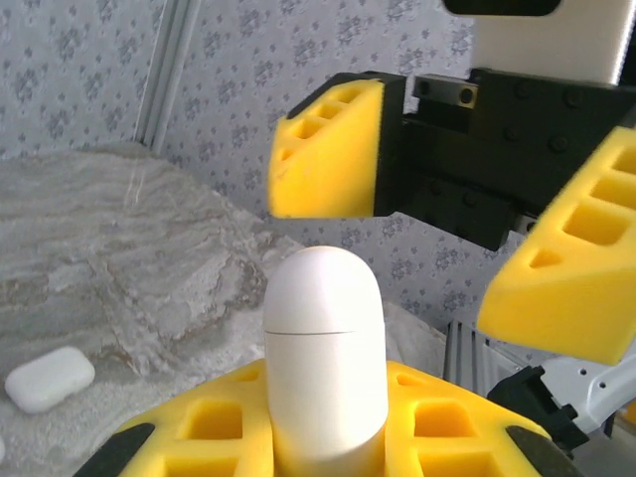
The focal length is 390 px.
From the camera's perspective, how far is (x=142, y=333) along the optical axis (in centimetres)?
42.2

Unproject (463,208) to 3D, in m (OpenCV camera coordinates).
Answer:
(0.060, -0.013, 0.165)

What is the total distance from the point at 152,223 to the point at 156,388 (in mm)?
283

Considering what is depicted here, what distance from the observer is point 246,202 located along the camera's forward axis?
82.0 centimetres

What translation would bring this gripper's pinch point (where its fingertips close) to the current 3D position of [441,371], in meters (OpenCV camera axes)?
(0.183, 0.170, 0.511)

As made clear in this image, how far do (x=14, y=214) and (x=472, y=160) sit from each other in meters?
0.548

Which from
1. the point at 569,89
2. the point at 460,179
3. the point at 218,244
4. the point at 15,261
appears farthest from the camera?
the point at 218,244

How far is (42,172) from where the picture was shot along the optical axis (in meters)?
0.567

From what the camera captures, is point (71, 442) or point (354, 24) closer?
point (71, 442)

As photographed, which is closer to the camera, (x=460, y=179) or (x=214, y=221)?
(x=460, y=179)

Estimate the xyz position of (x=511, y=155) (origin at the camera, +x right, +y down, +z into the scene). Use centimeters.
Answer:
(7.0, -3.1, 14.5)

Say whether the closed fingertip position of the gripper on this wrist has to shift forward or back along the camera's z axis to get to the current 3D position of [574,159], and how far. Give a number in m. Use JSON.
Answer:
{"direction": "forward", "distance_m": 0.037}

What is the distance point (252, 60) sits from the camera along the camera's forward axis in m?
0.716

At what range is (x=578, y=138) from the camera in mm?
127

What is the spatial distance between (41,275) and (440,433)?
0.487 metres

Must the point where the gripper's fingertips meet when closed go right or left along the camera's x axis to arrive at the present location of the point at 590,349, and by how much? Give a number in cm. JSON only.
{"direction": "right", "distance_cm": 5.9}

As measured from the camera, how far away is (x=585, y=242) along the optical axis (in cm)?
8.2

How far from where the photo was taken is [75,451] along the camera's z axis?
1.003 ft

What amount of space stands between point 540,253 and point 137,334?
427 millimetres

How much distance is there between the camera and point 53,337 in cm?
37.3

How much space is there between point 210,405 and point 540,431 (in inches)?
2.20

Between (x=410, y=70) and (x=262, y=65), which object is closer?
(x=410, y=70)

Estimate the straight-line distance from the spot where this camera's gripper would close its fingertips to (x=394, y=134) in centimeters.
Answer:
11.2

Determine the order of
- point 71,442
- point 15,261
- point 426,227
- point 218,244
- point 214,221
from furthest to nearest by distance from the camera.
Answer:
point 426,227 → point 214,221 → point 218,244 → point 15,261 → point 71,442

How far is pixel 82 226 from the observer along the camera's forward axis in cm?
51.5

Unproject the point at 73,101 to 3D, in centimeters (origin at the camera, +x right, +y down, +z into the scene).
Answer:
(-41.1, -22.6, 63.5)

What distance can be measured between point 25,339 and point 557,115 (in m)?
0.445
